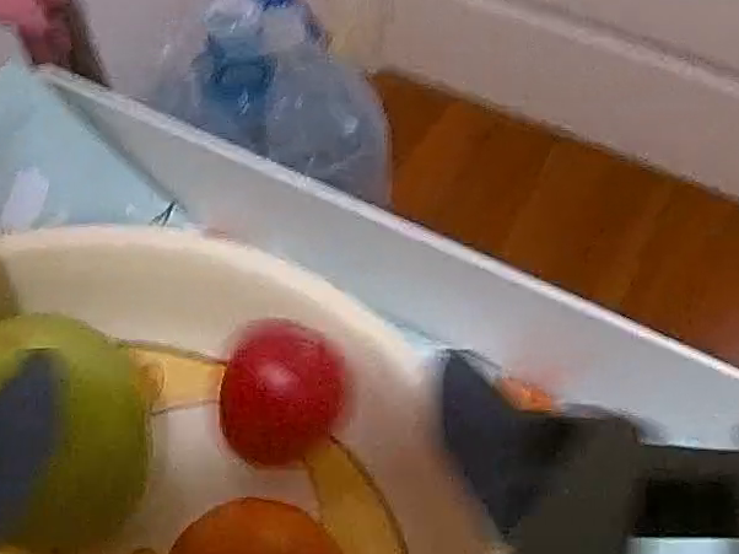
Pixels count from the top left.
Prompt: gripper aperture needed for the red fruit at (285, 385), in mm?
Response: Somewhere near 29 millimeters.

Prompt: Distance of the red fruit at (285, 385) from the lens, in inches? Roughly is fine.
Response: I'd estimate 8 inches.

